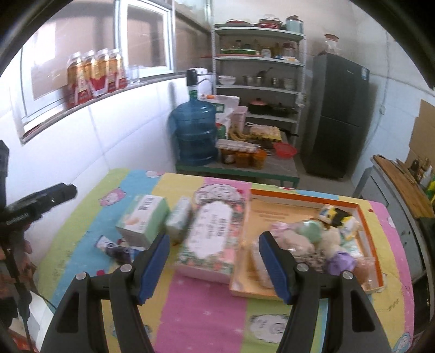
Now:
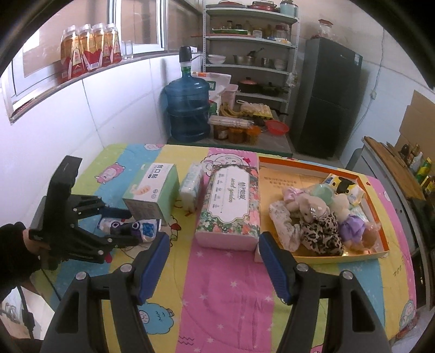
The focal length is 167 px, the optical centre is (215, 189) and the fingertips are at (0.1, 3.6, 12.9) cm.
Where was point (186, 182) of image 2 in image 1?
[171, 216]
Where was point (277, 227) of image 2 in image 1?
[255, 263]
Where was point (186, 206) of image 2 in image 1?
[172, 237]
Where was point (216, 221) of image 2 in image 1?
[192, 255]
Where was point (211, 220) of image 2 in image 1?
[187, 254]
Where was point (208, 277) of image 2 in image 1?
[185, 304]
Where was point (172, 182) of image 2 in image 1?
[161, 214]
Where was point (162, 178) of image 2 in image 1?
[151, 211]
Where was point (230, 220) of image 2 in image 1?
[205, 256]
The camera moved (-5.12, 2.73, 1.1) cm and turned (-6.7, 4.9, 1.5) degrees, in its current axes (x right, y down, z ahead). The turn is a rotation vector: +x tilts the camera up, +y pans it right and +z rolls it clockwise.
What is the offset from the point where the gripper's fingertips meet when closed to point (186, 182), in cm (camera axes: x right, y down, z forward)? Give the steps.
In image 1: (171, 216)
Lens distortion: small
Corrected for the turn = (171, 216) rotated by (6.7, -4.9, -1.5) degrees = (156, 198)
Parallax in x = 156 - 186 = -30 px
Pixels from centre = 156 - 215 = -59 px
Depth = (focal length * move right - pixels from centre * move ahead) / parallax = (167 * (-5.12) - (-59) * 1.1) / (-30) = (-855.04 - (-64.9)) / (-30) = -790.14 / (-30) = 26.3 cm
Right of the camera = (x - centre x) * depth / focal length = (186 - 215) * 26.3 / 167 = -4.6 cm
Down from the camera = (y - centre y) * depth / focal length = (182 - 189) * 26.3 / 167 = -1.1 cm
From the fingertips = (right, down, depth) - fingertips = (-4.6, -1.1, 26.3) - (0.1, 3.6, 12.9) = (-4.7, -4.7, 13.4) cm
Is that point where the fingertips would close? no
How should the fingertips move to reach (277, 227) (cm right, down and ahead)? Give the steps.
In image 1: (255, 263)
Lens distortion: small
Corrected for the turn = (255, 263) rotated by (6.7, -4.9, -1.5) degrees = (240, 239)
Parallax in x = 240 - 277 = -37 px
Pixels from centre = 240 - 215 = 25 px
Depth = (focal length * move right - pixels from centre * move ahead) / parallax = (167 * (-5.12) - 25 * 1.1) / (-37) = (-855.04 - 27.5) / (-37) = -882.54 / (-37) = 23.9 cm
Right of the camera ≈ 9.4 cm
Down from the camera ≈ 5.7 cm
From the fingertips = (right, down, depth) - fingertips = (9.4, 5.7, 23.9) - (0.1, 3.6, 12.9) = (9.3, 2.1, 11.0) cm
Is that point where the fingertips would close? no
